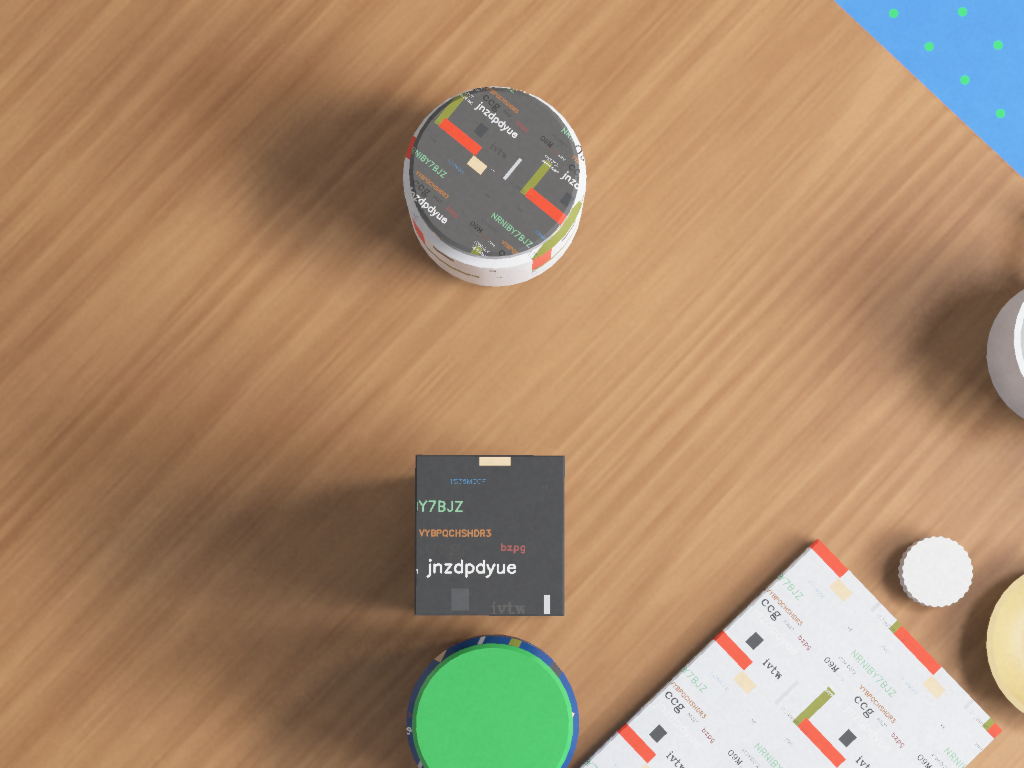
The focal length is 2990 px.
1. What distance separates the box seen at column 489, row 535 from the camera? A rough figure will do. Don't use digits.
One hundred twenty-eight centimetres.
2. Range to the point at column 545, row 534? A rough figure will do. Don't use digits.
One hundred twenty-eight centimetres.
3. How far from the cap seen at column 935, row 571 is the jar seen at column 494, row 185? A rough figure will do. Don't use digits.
Twenty-nine centimetres.
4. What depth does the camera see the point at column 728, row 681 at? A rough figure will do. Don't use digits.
One hundred forty-six centimetres.
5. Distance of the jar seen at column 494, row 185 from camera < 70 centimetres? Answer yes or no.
No.
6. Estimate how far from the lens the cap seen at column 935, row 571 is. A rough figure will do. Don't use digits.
One hundred forty-six centimetres.
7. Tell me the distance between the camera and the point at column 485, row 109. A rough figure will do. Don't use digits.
One hundred thirty-nine centimetres.
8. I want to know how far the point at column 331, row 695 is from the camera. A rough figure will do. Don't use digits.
One hundred forty-eight centimetres.
